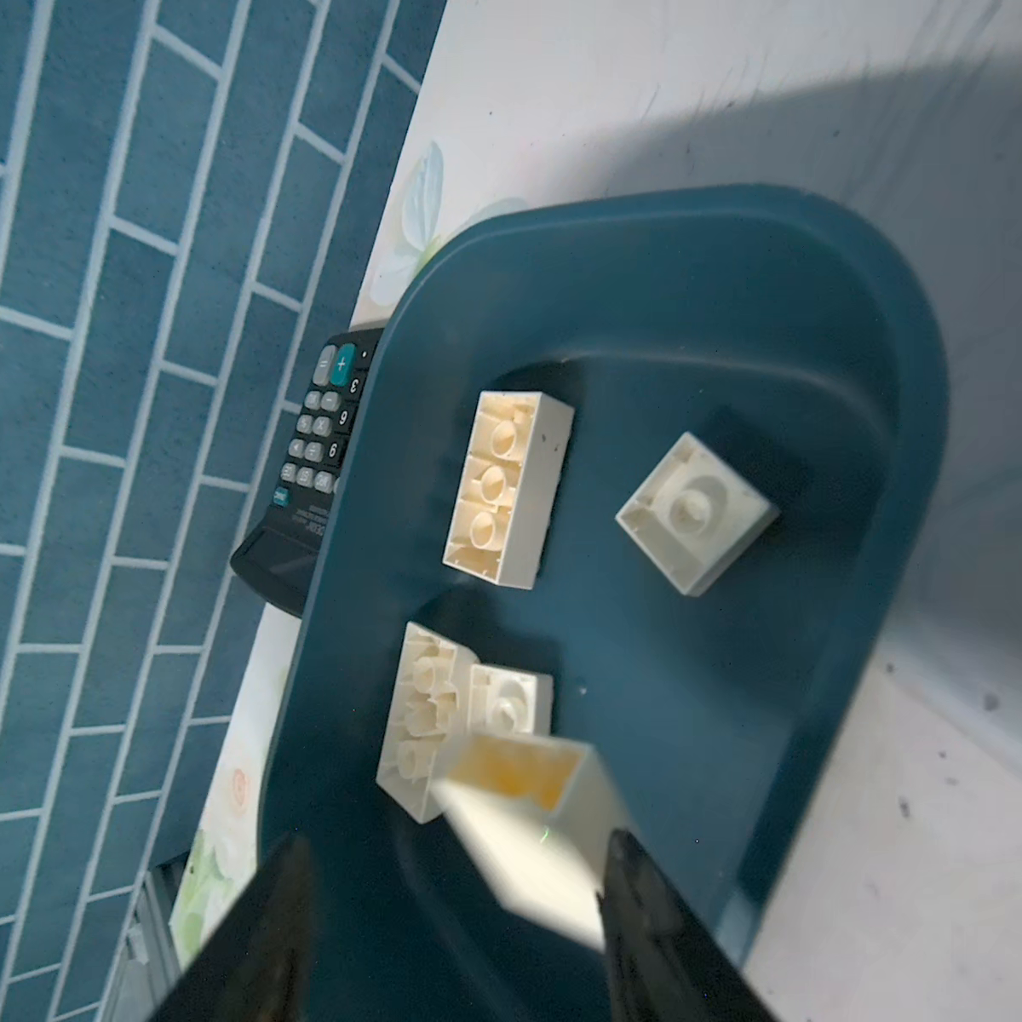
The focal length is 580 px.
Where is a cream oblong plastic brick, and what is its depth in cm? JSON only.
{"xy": [520, 423], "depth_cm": 20.5}
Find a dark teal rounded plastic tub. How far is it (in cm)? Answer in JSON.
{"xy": [731, 313], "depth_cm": 15.1}
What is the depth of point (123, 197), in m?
0.303
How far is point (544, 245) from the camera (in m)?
0.158
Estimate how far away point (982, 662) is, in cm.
12.7
